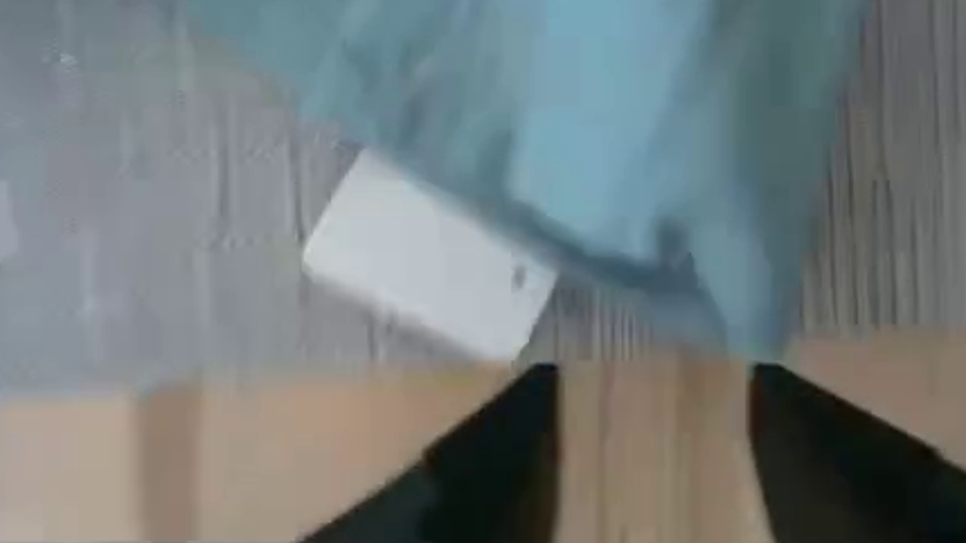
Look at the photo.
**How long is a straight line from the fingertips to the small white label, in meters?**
~0.078 meters

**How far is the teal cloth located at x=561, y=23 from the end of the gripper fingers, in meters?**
~0.086 meters

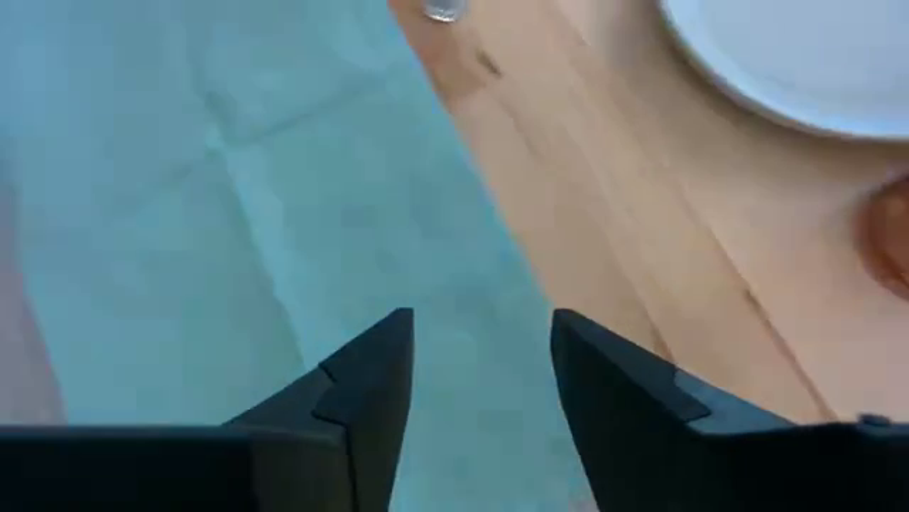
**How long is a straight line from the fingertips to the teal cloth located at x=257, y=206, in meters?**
~0.190 meters

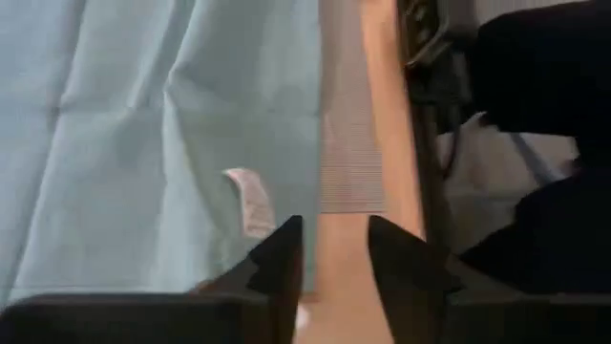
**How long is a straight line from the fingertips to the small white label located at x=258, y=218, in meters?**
~0.090 meters

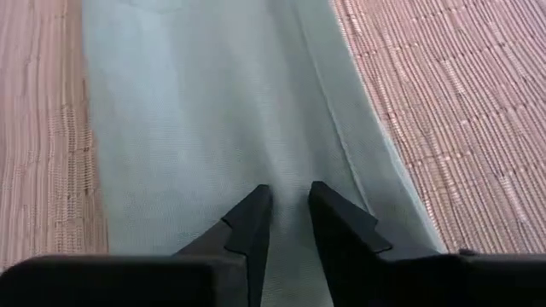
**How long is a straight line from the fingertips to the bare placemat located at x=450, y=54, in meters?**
~0.096 meters

